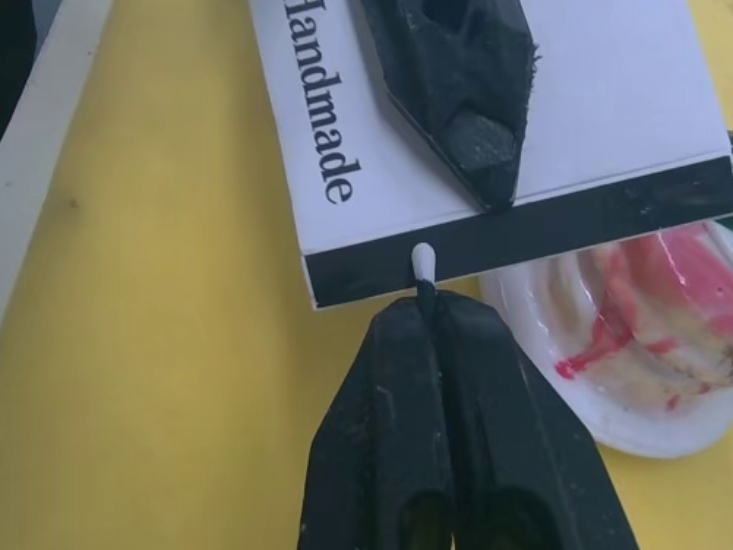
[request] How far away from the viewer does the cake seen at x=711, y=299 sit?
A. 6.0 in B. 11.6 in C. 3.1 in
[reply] A
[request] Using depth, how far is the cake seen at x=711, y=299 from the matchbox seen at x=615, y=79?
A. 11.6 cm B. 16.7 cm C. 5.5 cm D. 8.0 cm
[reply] D
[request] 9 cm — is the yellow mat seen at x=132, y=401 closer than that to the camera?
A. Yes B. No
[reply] B
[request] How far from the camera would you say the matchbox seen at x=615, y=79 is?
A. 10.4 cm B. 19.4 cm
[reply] A
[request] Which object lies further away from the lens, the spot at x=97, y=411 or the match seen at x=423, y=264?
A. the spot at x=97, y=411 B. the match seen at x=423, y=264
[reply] A
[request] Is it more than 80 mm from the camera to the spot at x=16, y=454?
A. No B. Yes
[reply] B
